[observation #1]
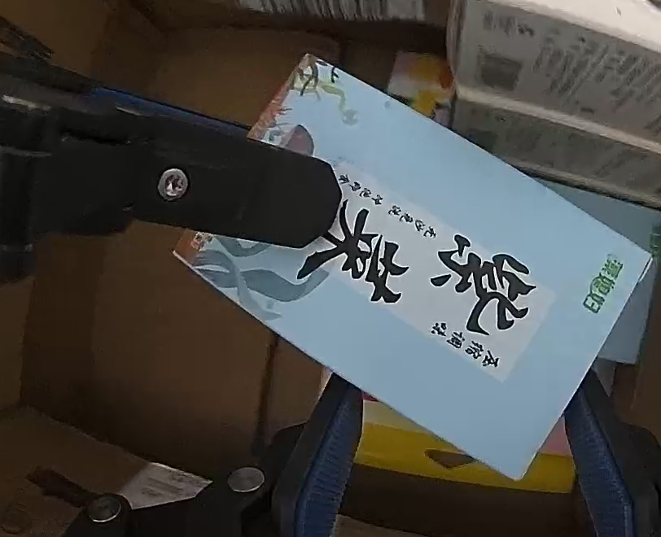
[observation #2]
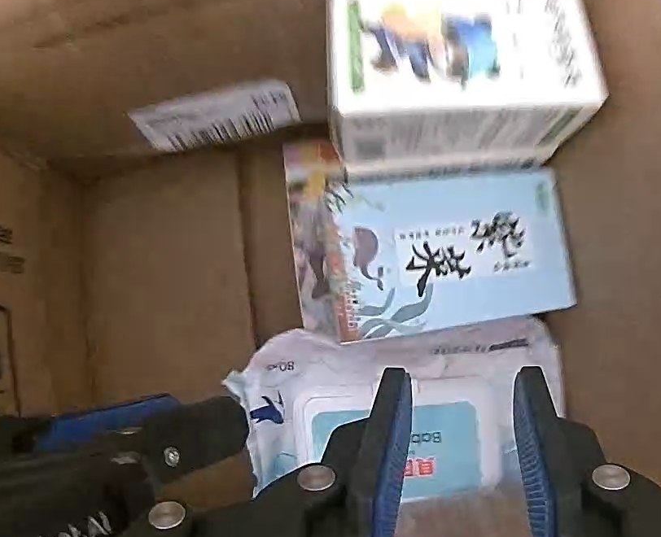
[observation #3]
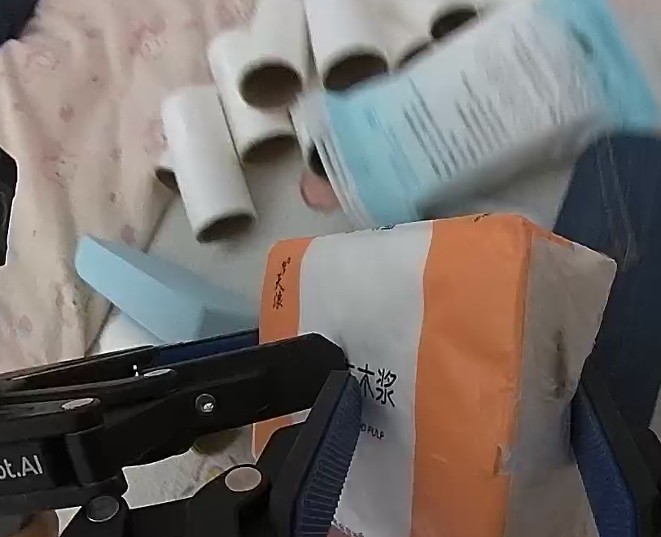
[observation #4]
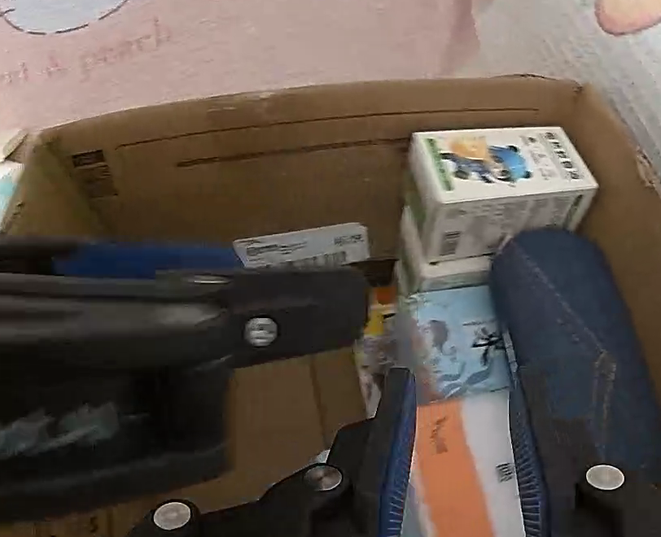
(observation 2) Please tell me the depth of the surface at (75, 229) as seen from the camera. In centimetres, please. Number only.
26.6
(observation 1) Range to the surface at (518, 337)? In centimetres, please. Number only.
9.2
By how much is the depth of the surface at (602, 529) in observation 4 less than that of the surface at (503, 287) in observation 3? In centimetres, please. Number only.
3.5
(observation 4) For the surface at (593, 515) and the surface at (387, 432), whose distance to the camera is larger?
surface at (387, 432)
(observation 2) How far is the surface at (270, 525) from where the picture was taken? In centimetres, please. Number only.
6.9
